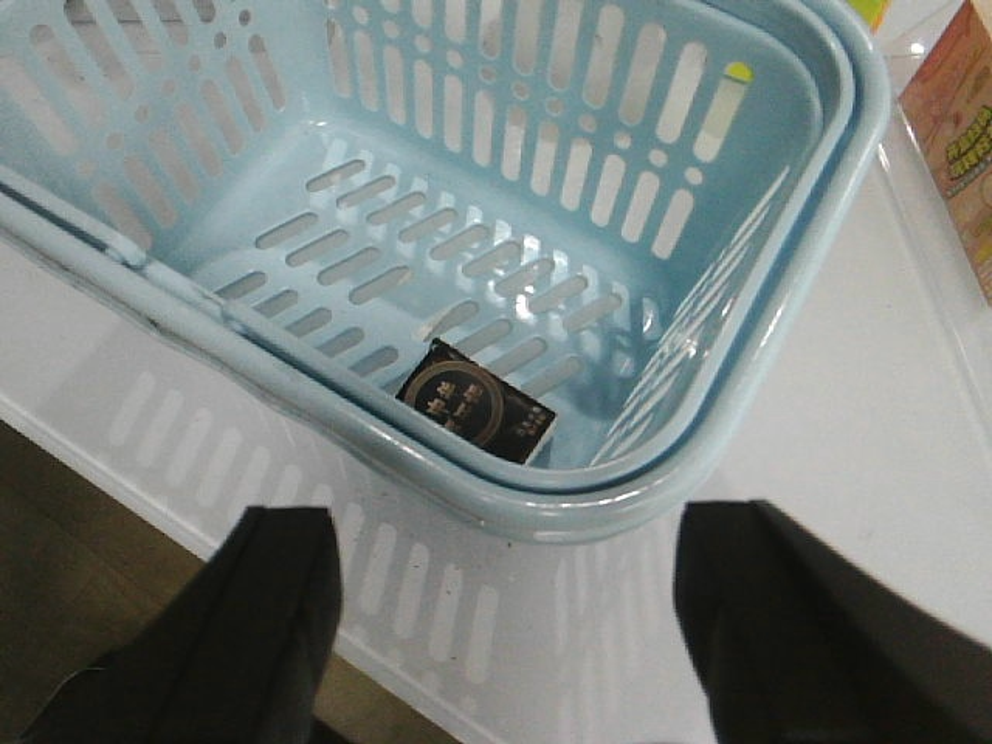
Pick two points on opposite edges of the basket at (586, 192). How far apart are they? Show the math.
Physical size ≈ 22.1 cm
Opposite edges: (64, 270), (812, 270)
Size in pixels = 812 - 64 = 748 px
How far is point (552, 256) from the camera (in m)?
0.439
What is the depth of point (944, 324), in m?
0.434
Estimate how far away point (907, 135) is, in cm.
48.4
